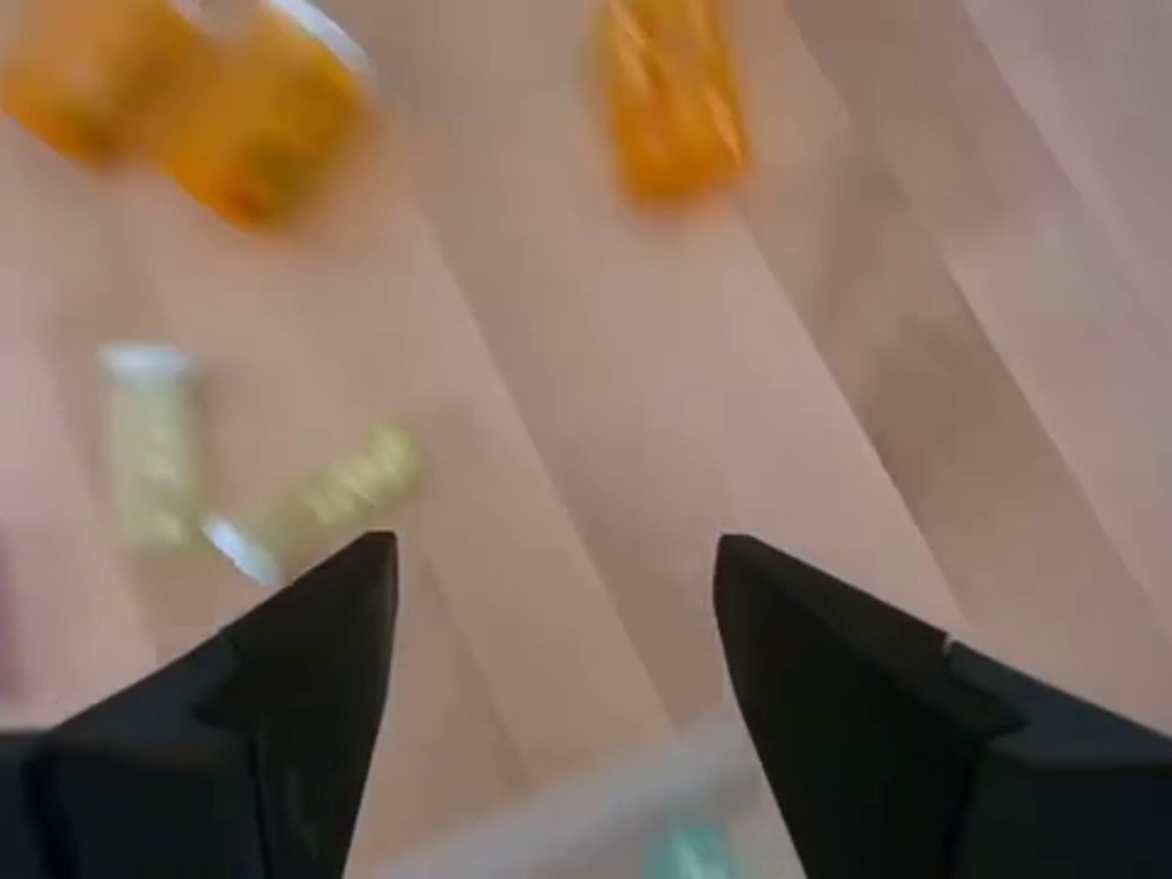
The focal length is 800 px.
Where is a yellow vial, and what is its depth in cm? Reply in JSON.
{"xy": [155, 460], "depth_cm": 24.9}
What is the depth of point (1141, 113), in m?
0.26
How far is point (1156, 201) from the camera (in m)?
0.25
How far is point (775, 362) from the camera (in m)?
0.26
